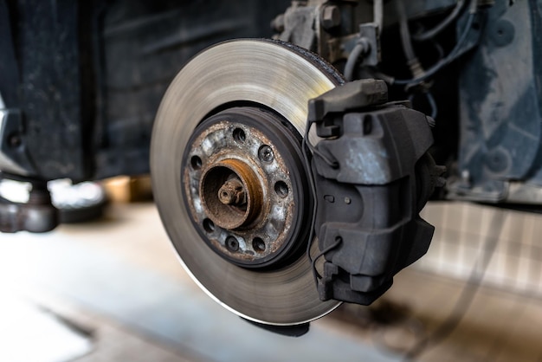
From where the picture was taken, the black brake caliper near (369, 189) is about 76.2 cm away.
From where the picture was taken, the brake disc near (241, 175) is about 85.5 cm away.
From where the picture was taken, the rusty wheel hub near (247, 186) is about 85.4 cm away.
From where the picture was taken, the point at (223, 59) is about 91.4 cm away.
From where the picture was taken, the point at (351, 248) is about 77.9 cm away.
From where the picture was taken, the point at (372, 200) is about 76.3 cm away.
